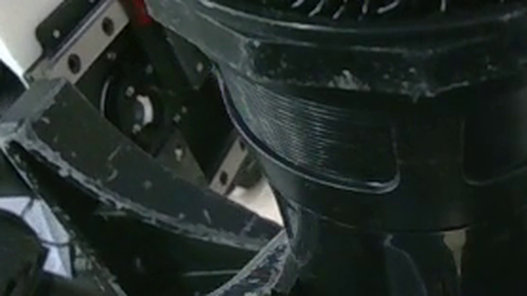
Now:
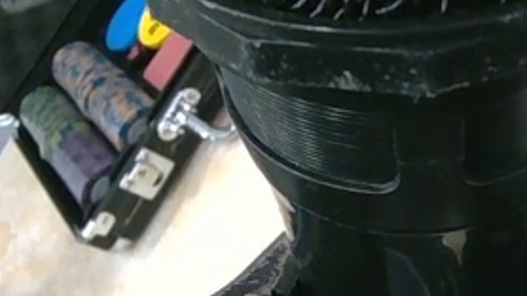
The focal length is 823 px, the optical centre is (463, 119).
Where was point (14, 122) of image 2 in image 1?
hidden
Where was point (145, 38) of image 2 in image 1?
out of view
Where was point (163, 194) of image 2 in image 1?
hidden
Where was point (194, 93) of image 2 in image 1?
hidden
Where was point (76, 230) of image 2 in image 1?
hidden
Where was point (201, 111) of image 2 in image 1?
hidden
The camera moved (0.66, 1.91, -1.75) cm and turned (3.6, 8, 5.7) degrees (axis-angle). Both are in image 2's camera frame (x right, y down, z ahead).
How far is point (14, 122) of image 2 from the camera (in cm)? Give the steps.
Match in image 1: hidden, so can't triangulate
Depth by eye ≈ 66.1 cm
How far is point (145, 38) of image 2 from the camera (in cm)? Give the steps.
Match in image 1: out of view, so can't triangulate
Depth by eye ≈ 60.6 cm
